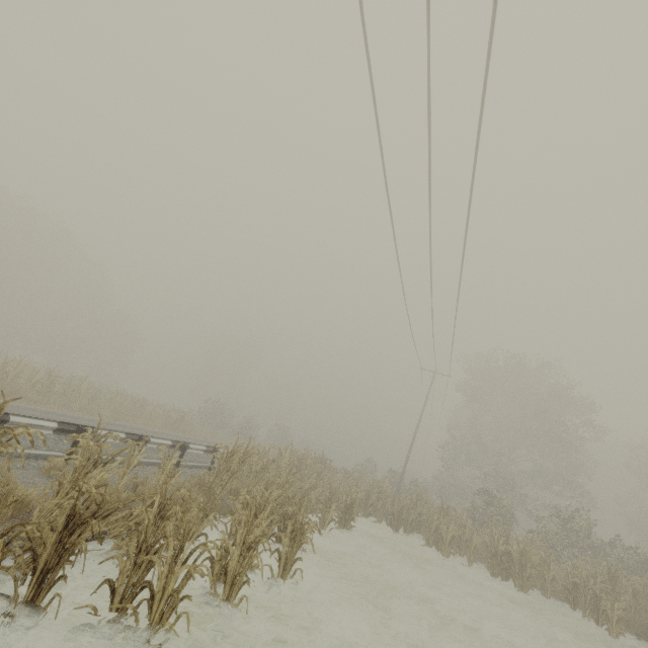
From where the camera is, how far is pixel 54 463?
701cm

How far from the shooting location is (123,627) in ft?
12.4

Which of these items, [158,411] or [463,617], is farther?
[158,411]

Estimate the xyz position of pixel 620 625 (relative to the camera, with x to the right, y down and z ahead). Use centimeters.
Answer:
(908, 924, 994)

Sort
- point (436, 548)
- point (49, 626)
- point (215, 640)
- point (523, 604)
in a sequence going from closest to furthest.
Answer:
1. point (49, 626)
2. point (215, 640)
3. point (523, 604)
4. point (436, 548)

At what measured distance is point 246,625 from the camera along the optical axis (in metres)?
5.52

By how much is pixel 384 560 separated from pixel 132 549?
430 inches

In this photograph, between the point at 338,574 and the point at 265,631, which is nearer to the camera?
the point at 265,631

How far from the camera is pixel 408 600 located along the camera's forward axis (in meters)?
8.98

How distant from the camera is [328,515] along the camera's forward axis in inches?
440

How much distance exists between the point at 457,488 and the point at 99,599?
111 feet

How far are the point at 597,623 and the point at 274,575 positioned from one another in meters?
11.6

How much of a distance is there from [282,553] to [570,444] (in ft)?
93.0

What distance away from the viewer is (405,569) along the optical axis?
11594 millimetres

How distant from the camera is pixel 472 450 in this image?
32219 mm

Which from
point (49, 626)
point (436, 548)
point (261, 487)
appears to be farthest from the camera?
point (436, 548)

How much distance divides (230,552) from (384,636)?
4148mm

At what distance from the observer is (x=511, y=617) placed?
10000 millimetres

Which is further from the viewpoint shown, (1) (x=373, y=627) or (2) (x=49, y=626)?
(1) (x=373, y=627)

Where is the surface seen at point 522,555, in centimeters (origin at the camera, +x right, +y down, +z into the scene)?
(758, 881, 1234)

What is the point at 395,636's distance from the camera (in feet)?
22.4

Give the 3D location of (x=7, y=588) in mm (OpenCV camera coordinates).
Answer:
(-4028, 3371, 4125)
